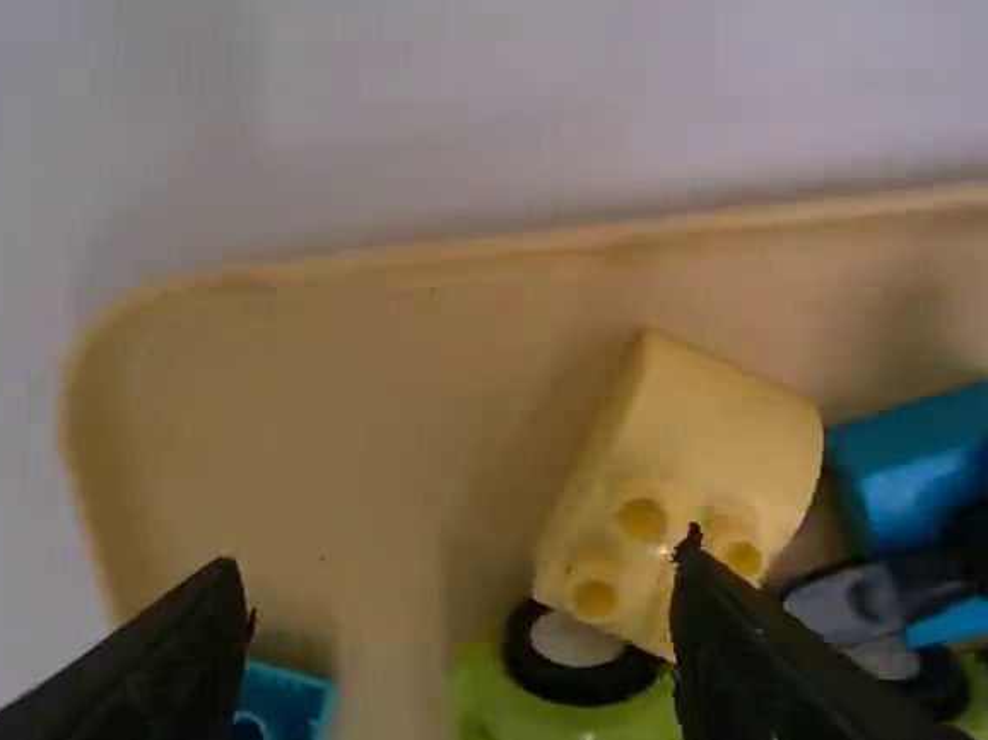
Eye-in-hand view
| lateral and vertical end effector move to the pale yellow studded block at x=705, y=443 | 0.042 m to the right; 0.008 m up. |
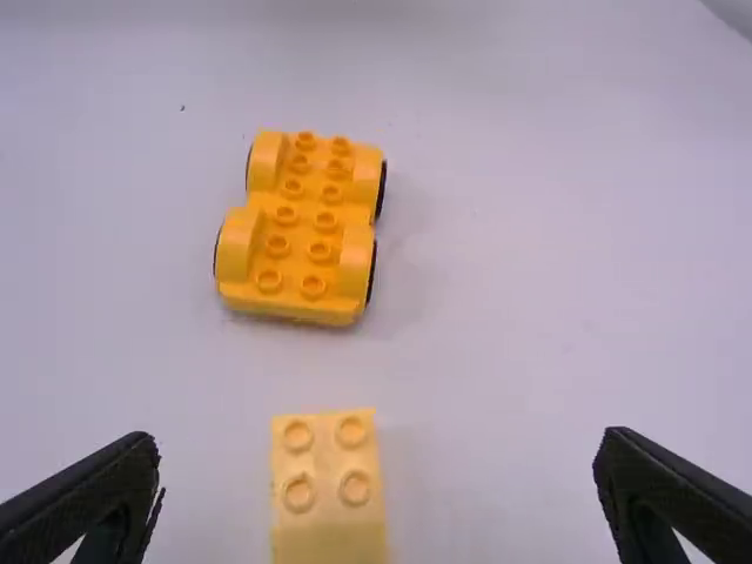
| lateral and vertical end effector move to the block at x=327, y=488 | 0.015 m to the left; 0.036 m down. |
